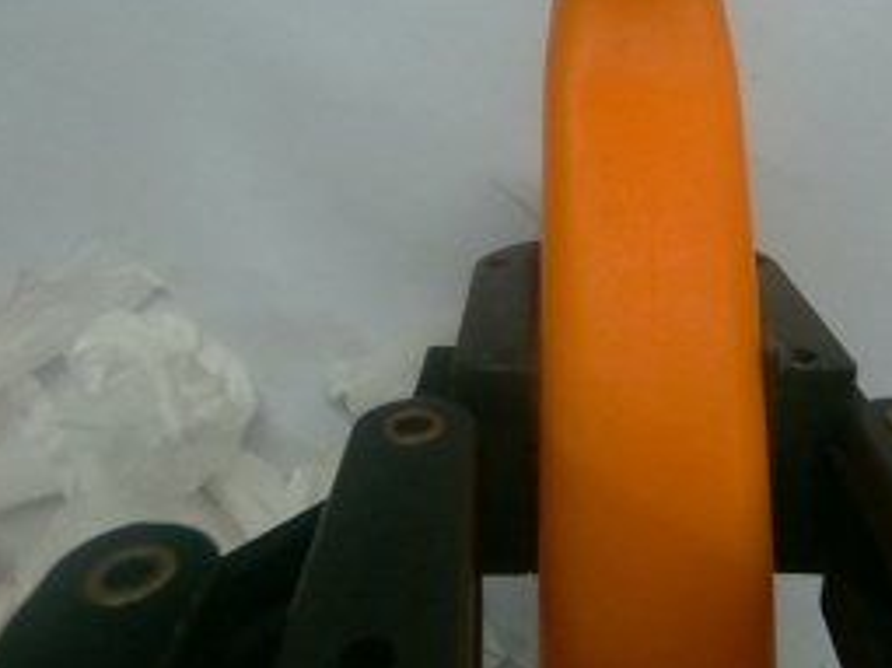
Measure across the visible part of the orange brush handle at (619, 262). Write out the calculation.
Real span: about 2.3 cm
Edge pixels: (543, 262), (753, 262)
Span in the image = 753 - 543 = 210 px
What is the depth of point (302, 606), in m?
0.051
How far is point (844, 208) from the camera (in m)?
0.178
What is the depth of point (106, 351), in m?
0.138
